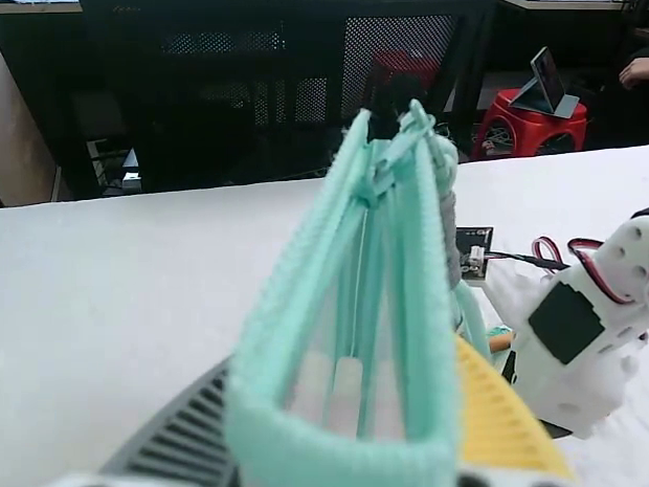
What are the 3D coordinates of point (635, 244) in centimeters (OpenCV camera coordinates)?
(14.1, 0.0, 21.5)

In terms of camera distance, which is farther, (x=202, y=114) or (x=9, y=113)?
(x=9, y=113)

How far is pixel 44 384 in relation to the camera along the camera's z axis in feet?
1.043

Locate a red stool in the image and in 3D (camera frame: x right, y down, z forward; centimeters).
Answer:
(532, 120), at (66.2, -39.0, 151.0)

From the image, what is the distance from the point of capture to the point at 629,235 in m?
0.216

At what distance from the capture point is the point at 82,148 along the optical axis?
5.195 ft

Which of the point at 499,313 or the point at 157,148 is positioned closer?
the point at 499,313

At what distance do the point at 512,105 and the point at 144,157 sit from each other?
4.151 feet

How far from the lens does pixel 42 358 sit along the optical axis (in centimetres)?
33.6

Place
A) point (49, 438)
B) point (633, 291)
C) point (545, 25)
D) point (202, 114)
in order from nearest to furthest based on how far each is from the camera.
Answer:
point (633, 291) < point (49, 438) < point (202, 114) < point (545, 25)

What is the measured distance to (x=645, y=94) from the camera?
1556 mm

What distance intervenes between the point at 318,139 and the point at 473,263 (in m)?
0.376

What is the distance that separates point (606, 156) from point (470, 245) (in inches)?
13.72

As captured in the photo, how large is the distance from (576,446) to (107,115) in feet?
5.488

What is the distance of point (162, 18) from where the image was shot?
524mm

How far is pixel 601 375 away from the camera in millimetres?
264

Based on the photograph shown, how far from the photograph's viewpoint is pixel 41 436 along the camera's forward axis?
0.288 metres

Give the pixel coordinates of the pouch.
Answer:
(375, 306)

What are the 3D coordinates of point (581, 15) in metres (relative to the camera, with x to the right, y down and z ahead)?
(0.947, -0.841, 1.741)
